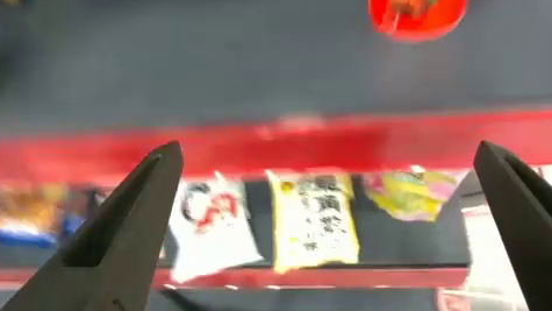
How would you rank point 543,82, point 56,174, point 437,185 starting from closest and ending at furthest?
point 543,82
point 56,174
point 437,185

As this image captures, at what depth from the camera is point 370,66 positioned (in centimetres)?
23.8

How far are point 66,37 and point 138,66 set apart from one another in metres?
0.084

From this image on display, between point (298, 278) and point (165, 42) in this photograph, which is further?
point (298, 278)

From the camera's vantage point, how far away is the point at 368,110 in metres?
0.223

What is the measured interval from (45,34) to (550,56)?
14.49 inches

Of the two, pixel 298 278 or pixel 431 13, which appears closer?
pixel 431 13

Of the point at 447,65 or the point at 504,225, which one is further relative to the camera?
the point at 447,65

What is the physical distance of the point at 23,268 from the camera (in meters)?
0.675

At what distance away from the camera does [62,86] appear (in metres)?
0.281

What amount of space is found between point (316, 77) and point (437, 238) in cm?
43.9

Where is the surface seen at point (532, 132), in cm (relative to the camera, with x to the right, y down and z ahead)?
(14.9, -1.4, 21.2)

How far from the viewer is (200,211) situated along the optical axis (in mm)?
614

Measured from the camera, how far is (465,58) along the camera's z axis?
0.228 metres

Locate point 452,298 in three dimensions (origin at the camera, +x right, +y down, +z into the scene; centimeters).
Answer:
(42.3, 34.3, 87.9)

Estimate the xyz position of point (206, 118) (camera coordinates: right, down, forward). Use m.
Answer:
(-0.043, -0.023, 0.239)

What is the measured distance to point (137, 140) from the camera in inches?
9.74

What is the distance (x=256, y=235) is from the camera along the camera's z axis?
2.043 ft

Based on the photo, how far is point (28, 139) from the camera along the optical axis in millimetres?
258

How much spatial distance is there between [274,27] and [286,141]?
3.60 inches

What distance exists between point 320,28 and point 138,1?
0.159 m

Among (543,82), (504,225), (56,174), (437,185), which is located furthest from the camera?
(437,185)

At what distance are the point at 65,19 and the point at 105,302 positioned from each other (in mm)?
323
